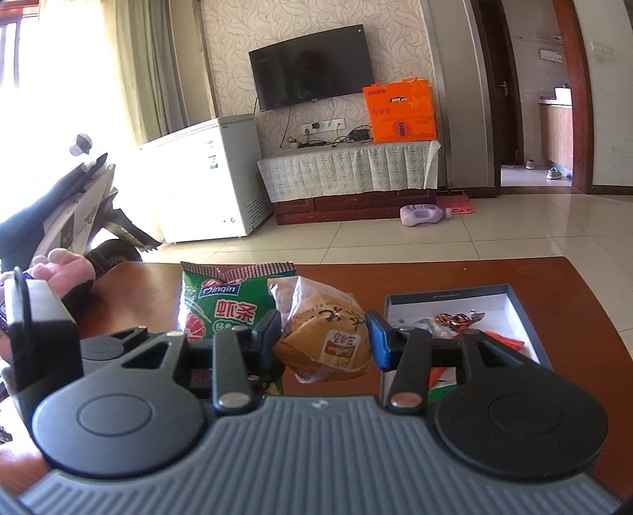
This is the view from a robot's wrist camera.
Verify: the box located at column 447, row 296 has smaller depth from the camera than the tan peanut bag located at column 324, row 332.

No.

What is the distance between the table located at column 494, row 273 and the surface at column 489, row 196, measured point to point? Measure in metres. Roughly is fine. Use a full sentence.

From the table located at column 494, row 273 to the surface at column 489, row 196 it is 1.96 m.

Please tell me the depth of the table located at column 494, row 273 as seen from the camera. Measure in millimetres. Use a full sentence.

The camera sees the table located at column 494, row 273 at a depth of 430 mm.

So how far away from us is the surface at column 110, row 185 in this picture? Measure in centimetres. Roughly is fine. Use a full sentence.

The z-distance from the camera to the surface at column 110, row 185 is 111 cm.

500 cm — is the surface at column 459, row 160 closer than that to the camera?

Yes.

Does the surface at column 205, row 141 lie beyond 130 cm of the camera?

Yes.

